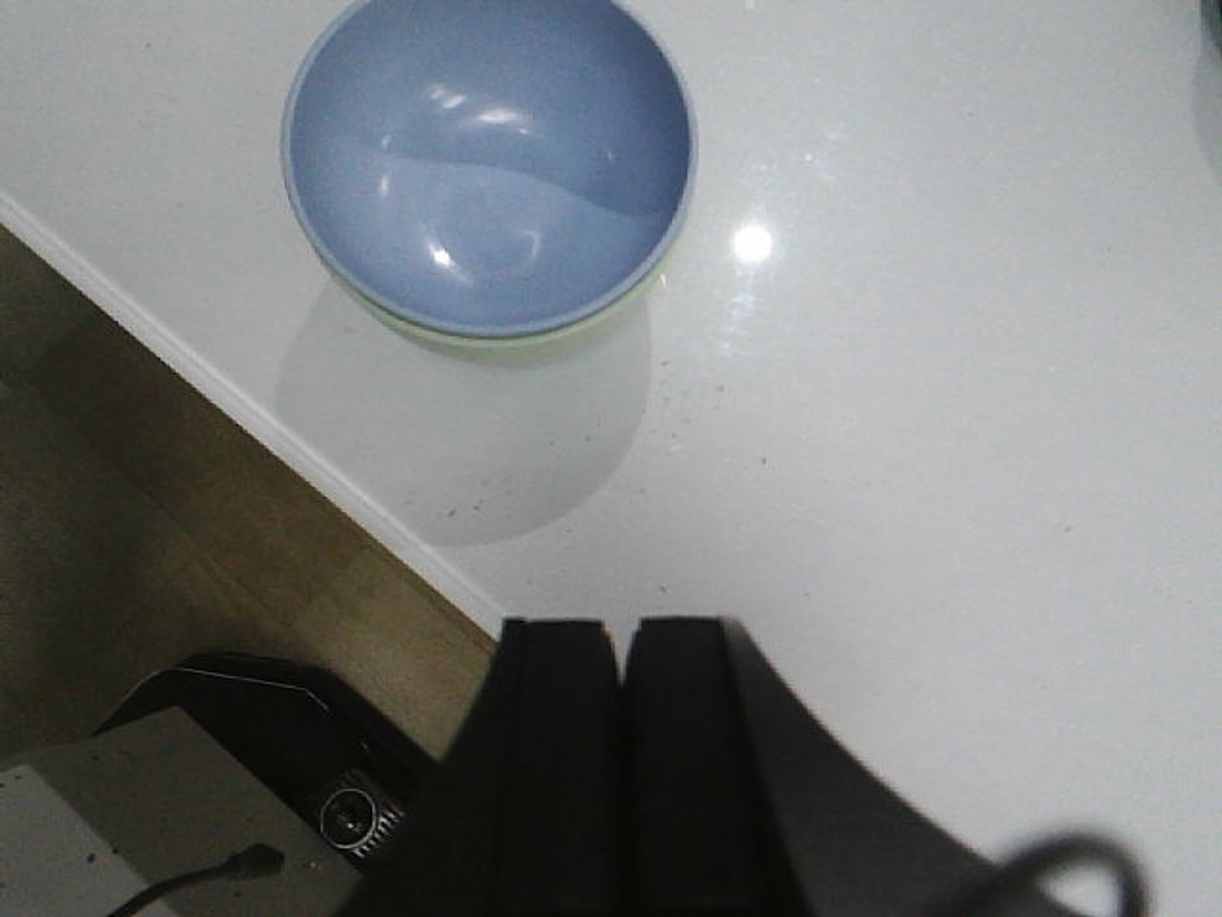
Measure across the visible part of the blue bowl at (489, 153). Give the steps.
True span ~ 13.3 cm
Edge pixels: (285, 170), (692, 170)
Apparent span = 692 - 285 = 407 px
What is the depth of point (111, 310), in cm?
37.5
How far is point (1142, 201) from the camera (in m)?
0.393
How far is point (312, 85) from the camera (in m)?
0.316
